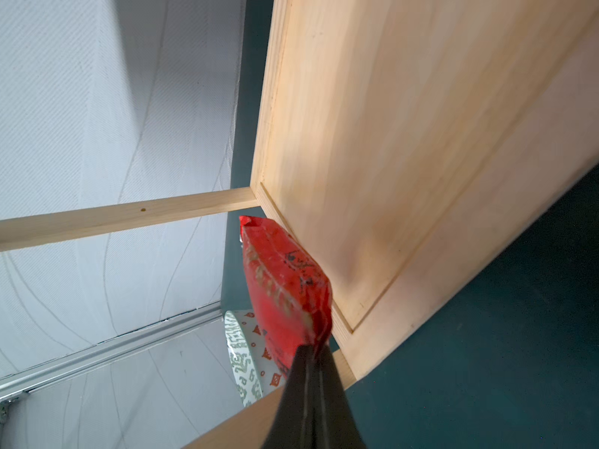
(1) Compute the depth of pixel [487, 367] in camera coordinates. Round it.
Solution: 0.11 metres
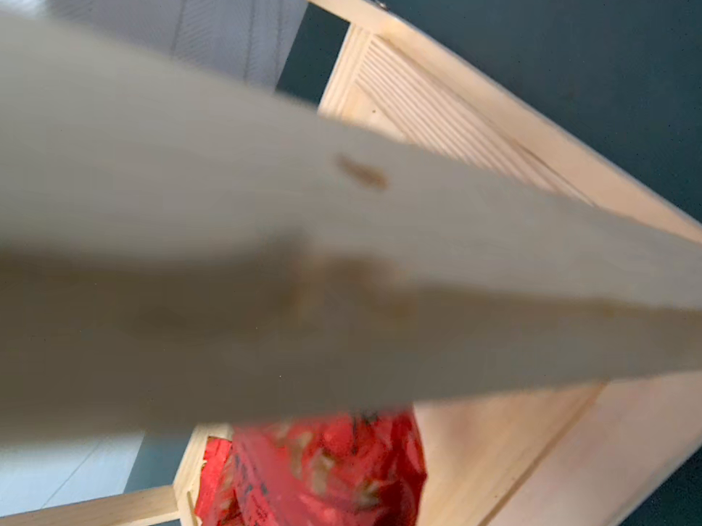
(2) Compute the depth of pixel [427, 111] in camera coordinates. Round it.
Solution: 0.17 metres
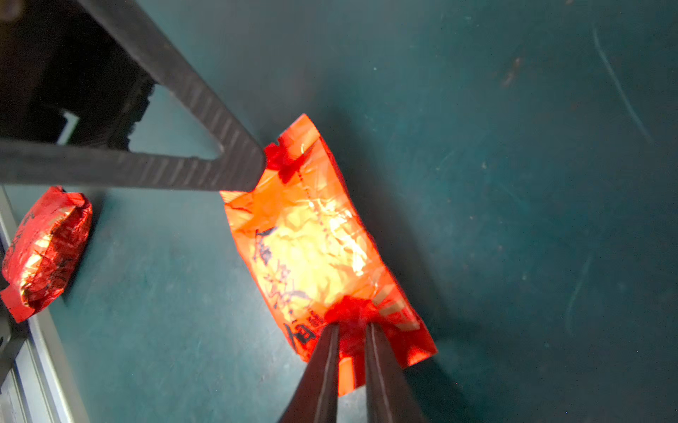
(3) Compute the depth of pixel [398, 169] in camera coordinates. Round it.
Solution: 0.12 metres
